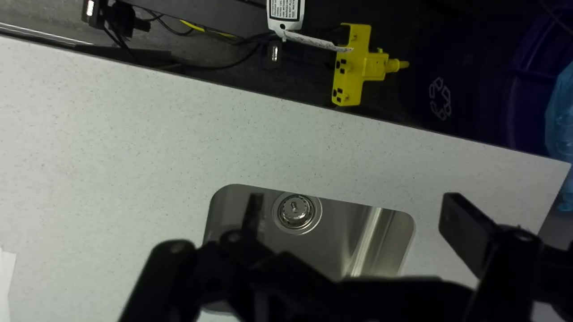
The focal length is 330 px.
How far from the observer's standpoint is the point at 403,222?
65.0cm

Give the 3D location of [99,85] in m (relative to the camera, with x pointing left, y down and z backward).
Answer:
(0.272, -0.111, -0.475)

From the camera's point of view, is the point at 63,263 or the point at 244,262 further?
the point at 63,263

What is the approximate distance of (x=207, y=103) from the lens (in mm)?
500

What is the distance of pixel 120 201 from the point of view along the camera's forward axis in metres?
0.532

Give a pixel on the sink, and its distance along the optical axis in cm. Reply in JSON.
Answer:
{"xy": [331, 242], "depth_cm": 77.9}

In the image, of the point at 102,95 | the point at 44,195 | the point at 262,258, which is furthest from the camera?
the point at 44,195

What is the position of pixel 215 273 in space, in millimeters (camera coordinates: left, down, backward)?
(25, 39, -113)

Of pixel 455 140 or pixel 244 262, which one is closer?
pixel 244 262

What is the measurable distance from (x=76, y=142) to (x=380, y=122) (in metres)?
0.474

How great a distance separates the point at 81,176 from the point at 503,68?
3.034 ft

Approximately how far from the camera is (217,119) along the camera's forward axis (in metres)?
0.509

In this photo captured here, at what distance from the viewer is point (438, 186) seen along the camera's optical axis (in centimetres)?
58.9

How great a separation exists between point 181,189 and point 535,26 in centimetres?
83.8

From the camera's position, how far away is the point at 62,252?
54.6cm

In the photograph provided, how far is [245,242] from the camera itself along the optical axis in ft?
0.370

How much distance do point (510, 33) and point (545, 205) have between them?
0.437 metres

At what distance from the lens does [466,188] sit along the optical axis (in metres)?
0.596
